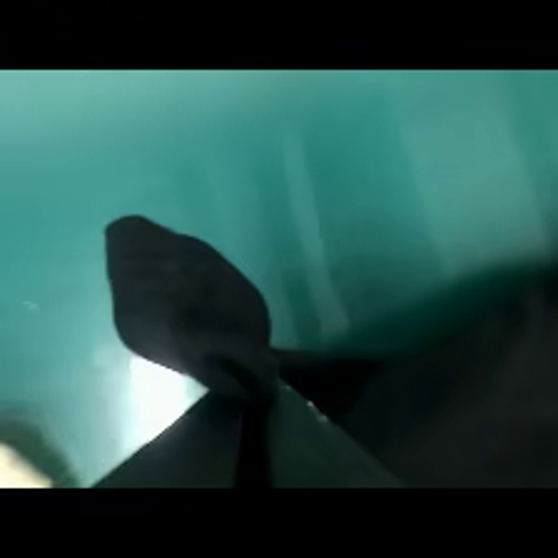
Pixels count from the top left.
Say the depth of point (257, 220). (in cm) Leave out the unit.
Answer:
42.5
For the log: distance between point (464, 272) and point (317, 297)? (in cm) Leave out the unit.
Answer:
10.4
Say the depth of point (544, 120). (in cm) Leave out the unit.
Answer:
44.7
Where along the depth axis is point (464, 272), counting from the camera? (in cm) Leave out the unit.
Answer:
41.6
So how far is point (484, 113) from point (38, 349)? (in cm) Leave out the unit.
Answer:
35.8
